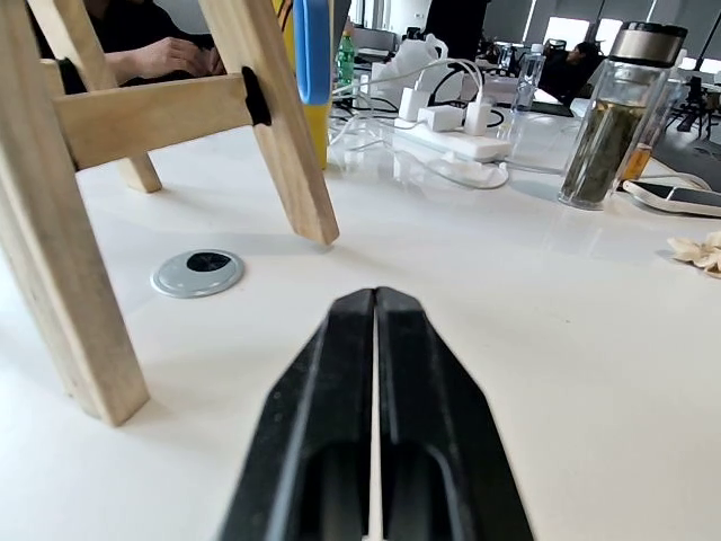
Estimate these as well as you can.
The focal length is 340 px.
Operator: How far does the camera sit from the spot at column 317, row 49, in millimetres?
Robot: 333mm
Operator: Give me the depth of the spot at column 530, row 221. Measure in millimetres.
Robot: 378mm
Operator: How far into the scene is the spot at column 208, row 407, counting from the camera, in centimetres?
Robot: 15.7cm
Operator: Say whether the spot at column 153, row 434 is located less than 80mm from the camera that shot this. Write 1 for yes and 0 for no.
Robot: 0
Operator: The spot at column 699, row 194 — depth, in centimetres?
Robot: 45.7cm
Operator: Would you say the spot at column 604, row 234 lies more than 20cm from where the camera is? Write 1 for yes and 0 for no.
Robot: 1
